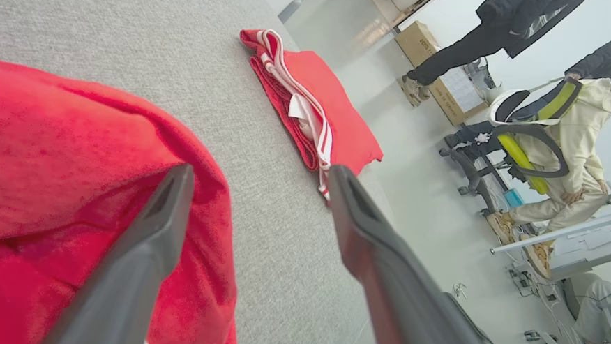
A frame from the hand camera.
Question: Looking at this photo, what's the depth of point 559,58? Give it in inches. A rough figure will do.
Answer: 107

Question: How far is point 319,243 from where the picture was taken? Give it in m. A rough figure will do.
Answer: 0.26

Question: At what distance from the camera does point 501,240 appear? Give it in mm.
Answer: 2300

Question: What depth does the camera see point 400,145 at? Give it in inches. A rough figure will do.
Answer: 74

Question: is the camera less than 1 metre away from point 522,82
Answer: No.

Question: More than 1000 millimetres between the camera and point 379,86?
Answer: Yes.

